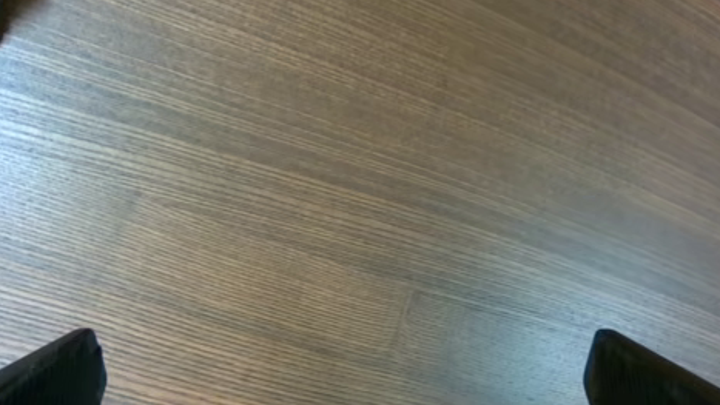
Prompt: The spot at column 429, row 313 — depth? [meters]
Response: About 0.306 meters from the camera.

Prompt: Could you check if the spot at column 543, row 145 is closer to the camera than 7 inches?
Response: no

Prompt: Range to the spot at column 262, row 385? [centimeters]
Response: Looks like 27.6 centimeters.

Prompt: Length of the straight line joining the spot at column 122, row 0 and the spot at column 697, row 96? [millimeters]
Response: About 395 millimeters.

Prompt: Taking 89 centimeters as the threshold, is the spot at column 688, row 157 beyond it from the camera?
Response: no

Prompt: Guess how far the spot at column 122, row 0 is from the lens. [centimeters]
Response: It's roughly 25.6 centimeters from the lens.

